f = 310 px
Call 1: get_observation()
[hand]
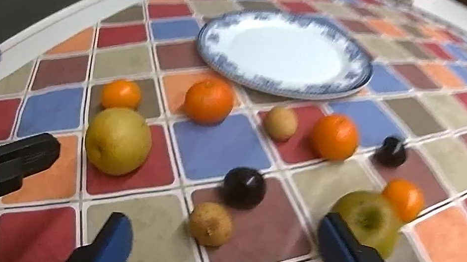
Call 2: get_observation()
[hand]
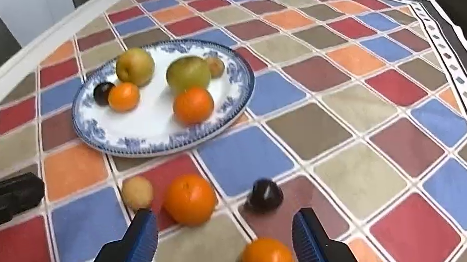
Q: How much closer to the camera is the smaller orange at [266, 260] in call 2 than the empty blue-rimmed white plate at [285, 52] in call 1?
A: 0.183 m.
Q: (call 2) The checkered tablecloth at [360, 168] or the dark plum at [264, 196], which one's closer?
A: The dark plum.
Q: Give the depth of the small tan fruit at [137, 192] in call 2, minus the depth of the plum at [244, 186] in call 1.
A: 0.037 m.
